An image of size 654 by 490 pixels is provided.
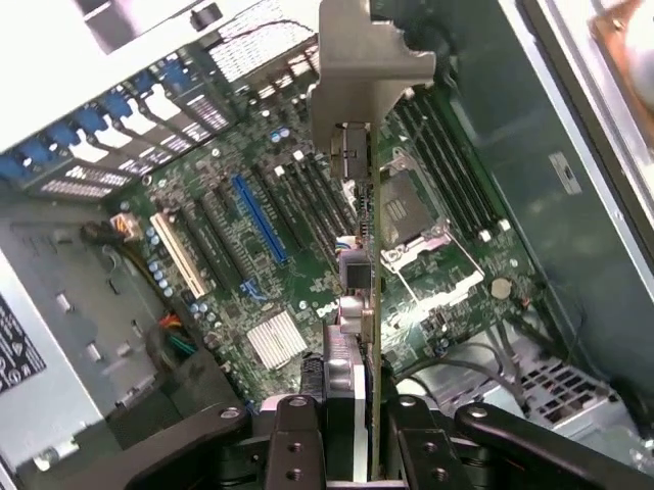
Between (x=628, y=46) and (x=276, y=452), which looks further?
(x=628, y=46)

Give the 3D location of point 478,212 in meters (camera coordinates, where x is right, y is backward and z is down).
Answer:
(0.143, -0.376, -0.035)

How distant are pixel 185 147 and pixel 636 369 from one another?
16.29 inches

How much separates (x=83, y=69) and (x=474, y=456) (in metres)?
0.263

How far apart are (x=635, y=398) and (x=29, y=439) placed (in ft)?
1.433

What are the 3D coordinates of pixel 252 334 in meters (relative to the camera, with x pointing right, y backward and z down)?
(-0.069, -0.377, 0.079)

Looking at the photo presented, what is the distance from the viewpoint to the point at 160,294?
38.2cm

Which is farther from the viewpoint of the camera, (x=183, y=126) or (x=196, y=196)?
(x=196, y=196)

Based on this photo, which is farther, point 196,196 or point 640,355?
point 196,196

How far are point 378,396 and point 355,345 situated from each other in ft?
0.075

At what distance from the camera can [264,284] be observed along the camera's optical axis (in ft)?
1.253

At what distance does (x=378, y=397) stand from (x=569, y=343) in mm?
361

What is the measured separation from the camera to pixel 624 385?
337 mm

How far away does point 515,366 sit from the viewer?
0.401 m

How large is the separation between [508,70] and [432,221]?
0.492 feet

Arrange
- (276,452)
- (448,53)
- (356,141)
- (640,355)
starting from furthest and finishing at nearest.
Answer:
(448,53) → (640,355) → (356,141) → (276,452)

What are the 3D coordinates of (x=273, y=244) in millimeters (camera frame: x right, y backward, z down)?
(-49, -372, -5)

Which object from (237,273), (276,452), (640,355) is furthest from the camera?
(237,273)

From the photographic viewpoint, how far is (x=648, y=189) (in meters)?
0.407

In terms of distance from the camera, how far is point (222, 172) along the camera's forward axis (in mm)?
377

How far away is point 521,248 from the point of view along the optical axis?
1.252ft

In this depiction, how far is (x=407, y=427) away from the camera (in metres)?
0.094

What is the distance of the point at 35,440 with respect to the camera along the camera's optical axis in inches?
9.48
